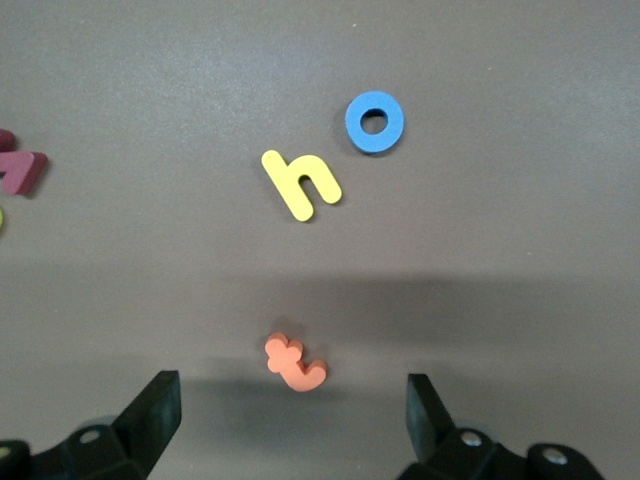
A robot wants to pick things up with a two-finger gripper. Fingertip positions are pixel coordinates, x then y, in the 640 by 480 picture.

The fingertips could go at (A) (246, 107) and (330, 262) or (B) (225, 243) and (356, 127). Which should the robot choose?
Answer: A

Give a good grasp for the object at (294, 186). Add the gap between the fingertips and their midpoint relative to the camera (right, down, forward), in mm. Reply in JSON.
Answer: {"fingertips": [[244, 109], [352, 248]], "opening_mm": 77, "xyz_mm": [-10, -27, 172]}

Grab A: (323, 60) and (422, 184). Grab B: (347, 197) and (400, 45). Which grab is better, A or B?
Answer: A

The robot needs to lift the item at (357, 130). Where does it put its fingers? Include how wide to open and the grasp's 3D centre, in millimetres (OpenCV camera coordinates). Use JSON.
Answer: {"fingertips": [[326, 94], [418, 153]], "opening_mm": 48, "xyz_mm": [22, -51, 169]}

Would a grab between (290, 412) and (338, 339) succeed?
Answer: Yes

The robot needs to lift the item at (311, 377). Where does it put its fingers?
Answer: [[266, 390], [319, 329]]

